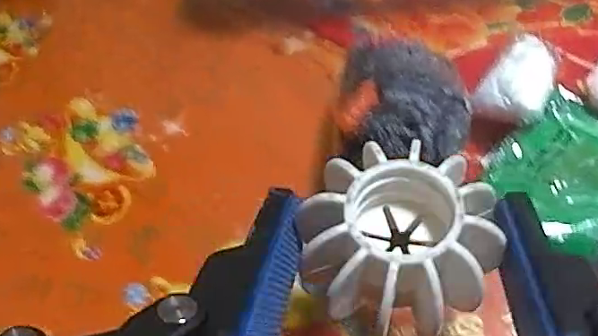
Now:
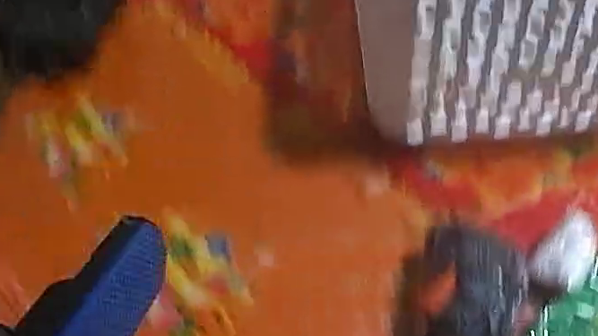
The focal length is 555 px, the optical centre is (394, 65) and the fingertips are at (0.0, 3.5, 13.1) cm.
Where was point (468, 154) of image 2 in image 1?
[401, 9]
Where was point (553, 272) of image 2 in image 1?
[504, 98]
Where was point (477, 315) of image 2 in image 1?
[403, 127]
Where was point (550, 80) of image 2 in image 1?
out of view
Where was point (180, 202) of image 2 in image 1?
[87, 86]
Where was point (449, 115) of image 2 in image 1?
out of view
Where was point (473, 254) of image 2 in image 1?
[394, 61]
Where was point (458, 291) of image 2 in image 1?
[379, 103]
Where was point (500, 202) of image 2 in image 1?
[440, 48]
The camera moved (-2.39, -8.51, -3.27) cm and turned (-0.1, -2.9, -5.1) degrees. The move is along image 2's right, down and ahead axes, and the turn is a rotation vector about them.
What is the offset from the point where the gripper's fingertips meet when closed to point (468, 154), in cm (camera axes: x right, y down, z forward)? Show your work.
In image 1: (401, 9)
Lens distortion: small
With the camera's turn undone = (401, 9) rotated by (0.1, 2.9, 5.1) degrees = (434, 10)
Disparity in y = 10 − 154 = -144 px
Pixels from centre = 10 − 65 = -55 px
Depth = (focal length × move down − pixels from centre × move ahead) / disparity = (555 × (-8.51) − (-55) × (-3.27)) / (-144) = (-4723.05 − 179.85) / (-144) = -4902.9 / (-144) = 34.0 cm
Right of the camera = (x − centre x) × depth / focal length = (468 − 394) × 34.0 / 555 = 4.5 cm
Down from the camera = (y − centre y) × depth / focal length = (154 − 65) × 34.0 / 555 = 5.5 cm
From the fingertips = (right, down, depth) − fingertips = (4.5, 5.5, 34.0) − (0.0, 3.5, 13.1) = (4.5, 2.0, 20.9) cm
Is that point where the fingertips would close? no
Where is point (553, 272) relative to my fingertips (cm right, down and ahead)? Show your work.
In image 1: (504, 98)
Lens distortion: too large to triangulate
Estimated depth ≈ 24.9 cm
Right of the camera ≈ 7.8 cm
Down from the camera ≈ 10.1 cm
From the fingertips = (right, down, depth) − fingertips = (7.8, 10.1, 24.9) − (0.0, 3.5, 13.1) = (7.8, 6.6, 11.8) cm
Is that point where the fingertips would close? no
